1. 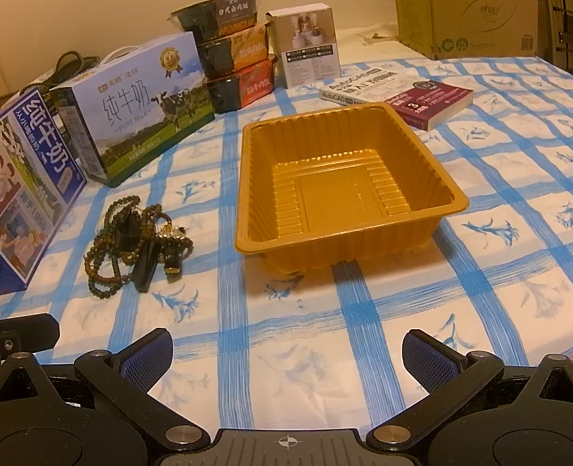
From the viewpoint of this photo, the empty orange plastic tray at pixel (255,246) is 29 centimeters away.
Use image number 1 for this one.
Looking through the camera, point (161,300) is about 35 centimeters away.
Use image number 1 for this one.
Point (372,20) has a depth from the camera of 117 centimeters.
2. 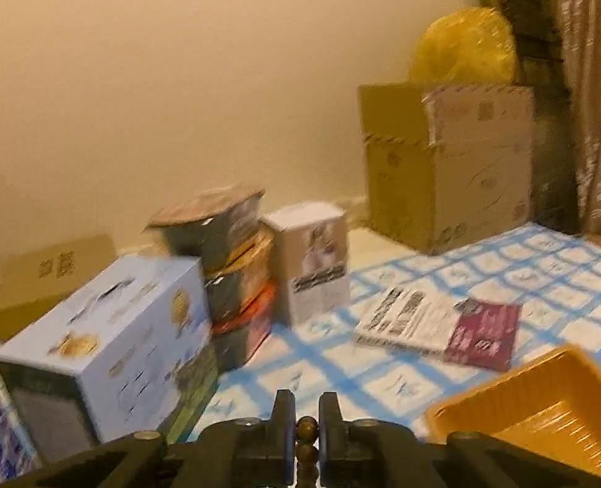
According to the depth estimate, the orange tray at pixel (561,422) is 45 centimeters from the camera.
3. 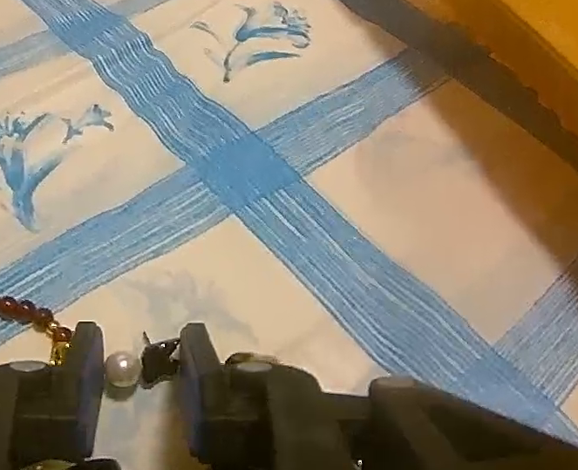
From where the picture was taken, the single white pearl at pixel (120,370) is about 16 centimeters away.
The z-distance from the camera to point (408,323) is 18 centimeters.
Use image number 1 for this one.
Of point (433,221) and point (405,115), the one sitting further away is point (405,115).
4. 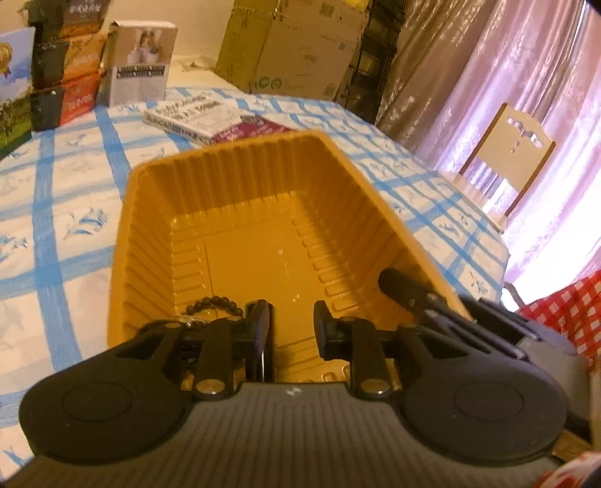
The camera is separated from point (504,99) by 106 centimeters.
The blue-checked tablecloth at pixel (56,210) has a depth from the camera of 23 centimeters.
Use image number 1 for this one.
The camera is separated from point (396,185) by 42 centimeters.
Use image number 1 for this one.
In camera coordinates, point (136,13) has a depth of 105 centimeters.
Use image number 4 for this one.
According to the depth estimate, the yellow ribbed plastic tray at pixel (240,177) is 28 centimeters from the camera.
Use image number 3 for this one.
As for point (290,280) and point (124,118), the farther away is point (124,118).
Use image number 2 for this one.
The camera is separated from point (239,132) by 127 centimeters.
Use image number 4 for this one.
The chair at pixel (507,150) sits 107 centimeters from the camera.
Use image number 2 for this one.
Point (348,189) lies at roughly 149 centimeters from the camera.
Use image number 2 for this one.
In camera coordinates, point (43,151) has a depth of 102 centimeters.
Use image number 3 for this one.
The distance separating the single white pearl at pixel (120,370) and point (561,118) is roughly 18 centimeters.
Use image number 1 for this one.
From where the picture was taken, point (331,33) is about 70 centimeters away.
